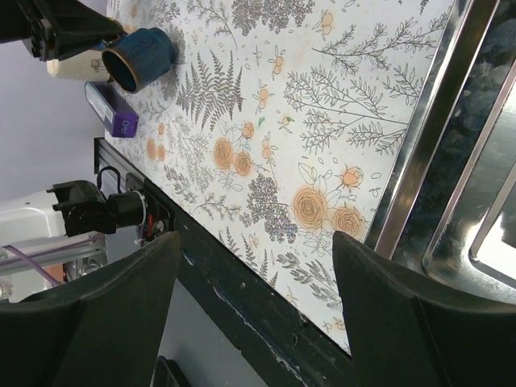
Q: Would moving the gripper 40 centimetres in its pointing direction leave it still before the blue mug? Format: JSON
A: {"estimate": false}
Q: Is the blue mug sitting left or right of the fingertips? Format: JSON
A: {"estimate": "left"}
